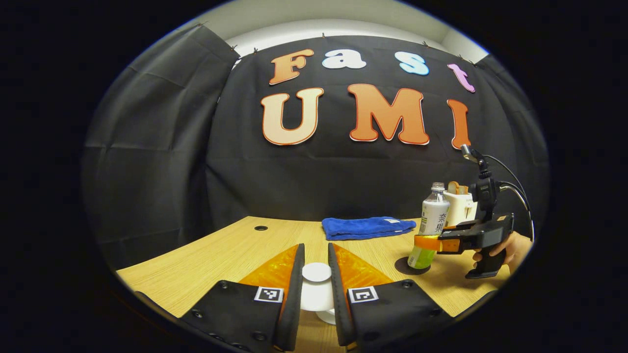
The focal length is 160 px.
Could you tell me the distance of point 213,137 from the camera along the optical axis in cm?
75.2

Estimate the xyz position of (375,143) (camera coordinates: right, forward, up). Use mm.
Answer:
(264, 633, 174)

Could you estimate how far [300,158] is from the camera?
28.17 inches

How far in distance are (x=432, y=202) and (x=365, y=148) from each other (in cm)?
45.0

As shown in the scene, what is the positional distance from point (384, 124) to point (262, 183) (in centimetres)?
66.3

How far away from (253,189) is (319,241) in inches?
18.16

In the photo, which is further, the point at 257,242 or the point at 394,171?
the point at 394,171

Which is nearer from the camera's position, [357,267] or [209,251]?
[357,267]

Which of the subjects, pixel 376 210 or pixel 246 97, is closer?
pixel 376 210

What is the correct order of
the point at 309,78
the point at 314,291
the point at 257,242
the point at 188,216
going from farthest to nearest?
the point at 309,78 > the point at 188,216 > the point at 257,242 > the point at 314,291

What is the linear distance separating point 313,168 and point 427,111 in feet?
2.151

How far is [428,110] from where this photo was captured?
21.41 inches

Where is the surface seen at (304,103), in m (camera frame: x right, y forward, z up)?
(-0.049, 0.699, 0.427)

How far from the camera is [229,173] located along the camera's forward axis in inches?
30.75

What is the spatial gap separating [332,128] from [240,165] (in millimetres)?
524

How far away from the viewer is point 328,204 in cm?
70.6

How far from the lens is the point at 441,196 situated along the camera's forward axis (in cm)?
23.9

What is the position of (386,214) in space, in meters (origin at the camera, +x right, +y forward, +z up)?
(0.330, 0.651, -0.182)

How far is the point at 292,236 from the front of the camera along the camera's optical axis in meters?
0.567

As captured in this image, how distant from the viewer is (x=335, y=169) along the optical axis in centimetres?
68.6

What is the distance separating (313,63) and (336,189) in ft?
2.731

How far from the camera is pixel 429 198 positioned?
0.854 feet

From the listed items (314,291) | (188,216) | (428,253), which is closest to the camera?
(314,291)
